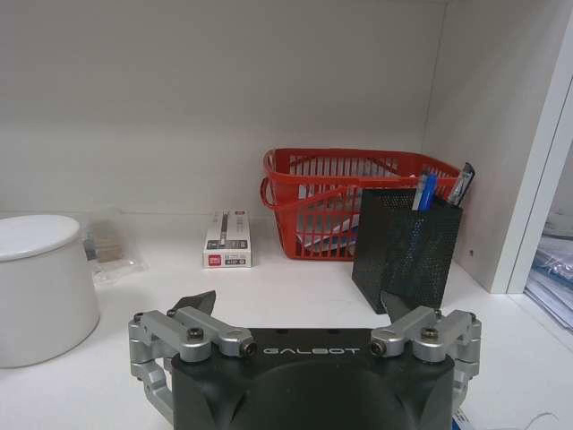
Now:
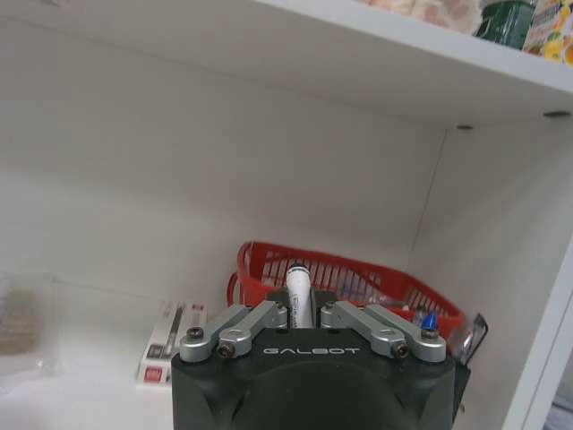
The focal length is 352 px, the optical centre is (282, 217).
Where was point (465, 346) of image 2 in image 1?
[457, 190]
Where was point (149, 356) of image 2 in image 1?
[208, 248]
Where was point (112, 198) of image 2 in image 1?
[148, 133]
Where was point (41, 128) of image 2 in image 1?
[75, 83]
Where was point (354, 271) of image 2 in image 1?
[371, 161]
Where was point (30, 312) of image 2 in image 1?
[112, 232]
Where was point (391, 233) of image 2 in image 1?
[402, 119]
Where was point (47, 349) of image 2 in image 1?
[133, 255]
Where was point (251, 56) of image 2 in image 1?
out of view
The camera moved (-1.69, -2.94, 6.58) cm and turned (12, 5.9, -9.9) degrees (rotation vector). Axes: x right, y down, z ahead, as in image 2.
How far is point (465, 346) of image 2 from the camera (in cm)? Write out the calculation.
Match in image 1: (457, 190)
Lens distortion: small
Corrected for the turn = (457, 190) rotated by (-12, -5.9, 9.9) degrees = (412, 290)
Disparity in y = 290 - 346 = -56 px
Pixels from centre = 290 - 217 = 73 px
Depth = (focal length × move down - pixels from centre × move ahead) / disparity = (352 × (-2.94) - 73 × 6.58) / (-56) = (-1034.88 - 480.34) / (-56) = -1515.22 / (-56) = 27.1 cm
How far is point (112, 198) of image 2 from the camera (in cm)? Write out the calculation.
Match in image 1: (148, 133)
Lens distortion: small
Corrected for the turn = (148, 133) rotated by (-12, -5.9, 9.9) degrees = (121, 181)
Disparity in y = 181 - 198 = -17 px
Pixels from centre = 181 - 217 = -36 px
Depth = (focal length × move down - pixels from centre × move ahead) / disparity = (352 × (-2.94) - (-36) × 6.58) / (-17) = (-1034.88 - (-236.88)) / (-17) = -798 / (-17) = 46.9 cm
